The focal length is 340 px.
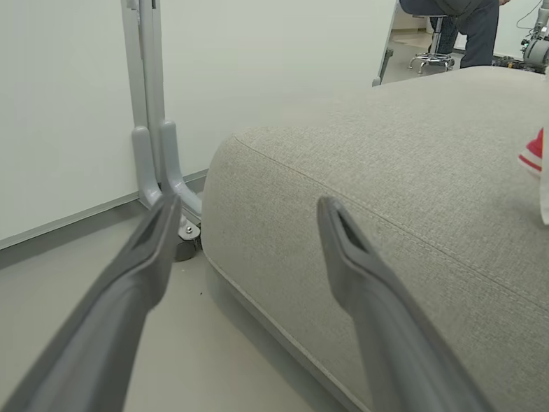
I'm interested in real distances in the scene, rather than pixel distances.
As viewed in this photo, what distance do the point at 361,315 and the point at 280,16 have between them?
941 millimetres

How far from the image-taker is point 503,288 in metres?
0.29

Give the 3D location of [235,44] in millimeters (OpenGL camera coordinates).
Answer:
(-92, 389, -798)

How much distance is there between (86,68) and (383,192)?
551 millimetres

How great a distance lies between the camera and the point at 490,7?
225.2 centimetres

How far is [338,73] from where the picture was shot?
117.0 centimetres

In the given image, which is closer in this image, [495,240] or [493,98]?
[495,240]

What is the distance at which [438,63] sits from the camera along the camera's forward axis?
8.954ft

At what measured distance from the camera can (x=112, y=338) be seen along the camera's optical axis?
63 millimetres

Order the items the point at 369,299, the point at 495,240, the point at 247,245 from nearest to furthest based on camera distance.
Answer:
the point at 369,299 → the point at 495,240 → the point at 247,245

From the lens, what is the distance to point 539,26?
7.883 ft

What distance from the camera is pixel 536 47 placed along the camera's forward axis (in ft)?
7.18

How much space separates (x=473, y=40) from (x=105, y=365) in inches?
115.91

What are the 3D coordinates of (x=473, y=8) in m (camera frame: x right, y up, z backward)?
(1.288, 1.275, -2.236)

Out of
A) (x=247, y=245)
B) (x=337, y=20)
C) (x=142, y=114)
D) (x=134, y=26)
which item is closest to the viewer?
(x=247, y=245)

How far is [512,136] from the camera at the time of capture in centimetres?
47.7

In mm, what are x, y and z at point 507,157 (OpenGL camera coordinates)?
(273, 57, -422)

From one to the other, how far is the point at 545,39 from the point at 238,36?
2510mm

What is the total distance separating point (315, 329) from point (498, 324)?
190mm

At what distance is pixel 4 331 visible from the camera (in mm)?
527

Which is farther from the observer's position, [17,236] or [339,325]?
[17,236]

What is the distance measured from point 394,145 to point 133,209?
2.124 feet
